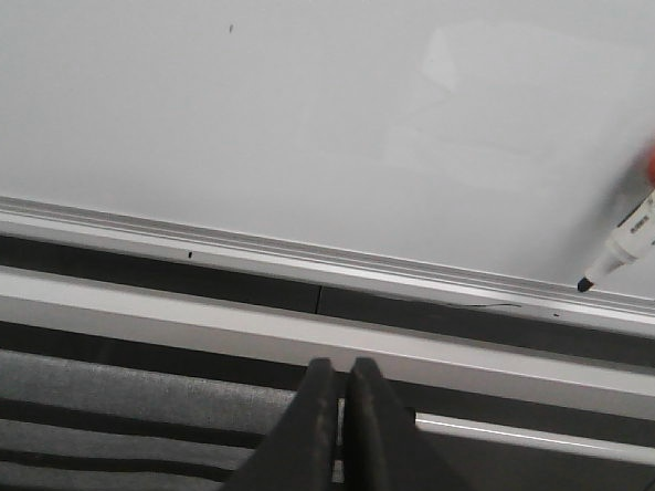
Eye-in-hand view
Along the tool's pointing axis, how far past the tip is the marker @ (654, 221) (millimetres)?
85
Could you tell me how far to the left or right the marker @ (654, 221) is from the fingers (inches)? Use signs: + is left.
-4.3
